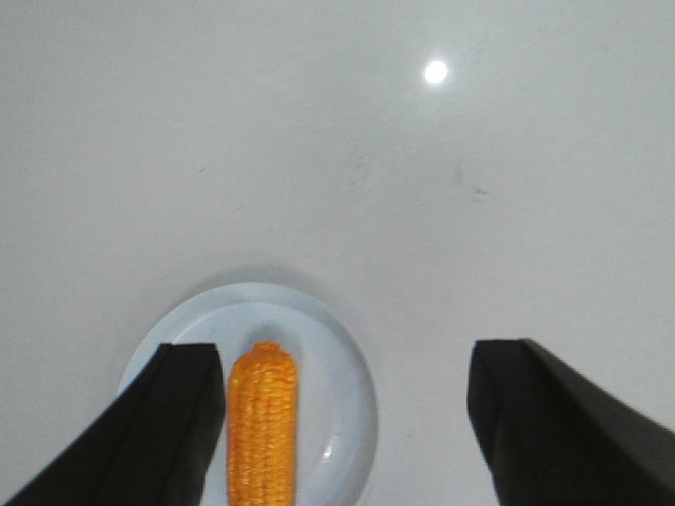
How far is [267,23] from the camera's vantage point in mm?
404

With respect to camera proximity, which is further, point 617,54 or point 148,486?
point 617,54

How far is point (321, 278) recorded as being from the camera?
14.55 inches

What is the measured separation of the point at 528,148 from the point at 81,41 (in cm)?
35.5

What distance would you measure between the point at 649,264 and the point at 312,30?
29.2 centimetres

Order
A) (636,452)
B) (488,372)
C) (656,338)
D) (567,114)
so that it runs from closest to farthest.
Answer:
(636,452) → (488,372) → (656,338) → (567,114)

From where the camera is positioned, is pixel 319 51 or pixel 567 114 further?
pixel 319 51

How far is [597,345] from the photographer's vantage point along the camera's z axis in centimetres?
34.6

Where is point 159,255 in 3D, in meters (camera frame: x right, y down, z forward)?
(-0.129, 0.011, 0.386)

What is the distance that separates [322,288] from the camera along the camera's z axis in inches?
14.49

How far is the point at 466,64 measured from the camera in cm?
38.3

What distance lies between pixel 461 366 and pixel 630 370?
107 millimetres

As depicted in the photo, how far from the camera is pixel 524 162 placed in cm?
36.8

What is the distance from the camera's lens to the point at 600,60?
373mm

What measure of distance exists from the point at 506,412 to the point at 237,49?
0.375 metres

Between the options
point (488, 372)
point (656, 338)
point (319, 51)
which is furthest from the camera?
point (319, 51)

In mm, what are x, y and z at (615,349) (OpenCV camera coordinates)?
(185, 71, 344)

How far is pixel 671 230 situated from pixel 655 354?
0.084 m

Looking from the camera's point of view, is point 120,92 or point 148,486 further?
point 120,92

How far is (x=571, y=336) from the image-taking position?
348mm

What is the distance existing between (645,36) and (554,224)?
15.1 cm

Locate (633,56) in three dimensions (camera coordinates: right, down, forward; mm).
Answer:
(212, -131, 371)

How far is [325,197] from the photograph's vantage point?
0.379 metres
